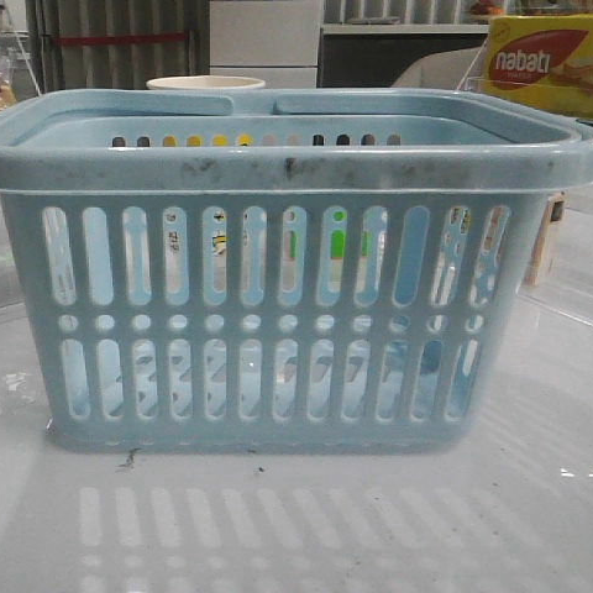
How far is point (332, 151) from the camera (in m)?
0.256
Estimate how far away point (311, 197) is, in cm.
28.3
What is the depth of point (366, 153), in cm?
25.6
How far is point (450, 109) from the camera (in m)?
0.436
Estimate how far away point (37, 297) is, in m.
0.313
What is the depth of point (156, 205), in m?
0.286
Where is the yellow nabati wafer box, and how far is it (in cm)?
(567, 64), 58.1 cm
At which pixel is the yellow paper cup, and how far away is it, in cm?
(195, 83), 68.1 cm
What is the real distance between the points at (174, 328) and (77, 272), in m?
0.057
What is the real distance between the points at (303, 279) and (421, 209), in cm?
6.5
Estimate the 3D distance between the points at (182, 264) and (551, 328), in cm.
35.1
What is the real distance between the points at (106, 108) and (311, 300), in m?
0.252
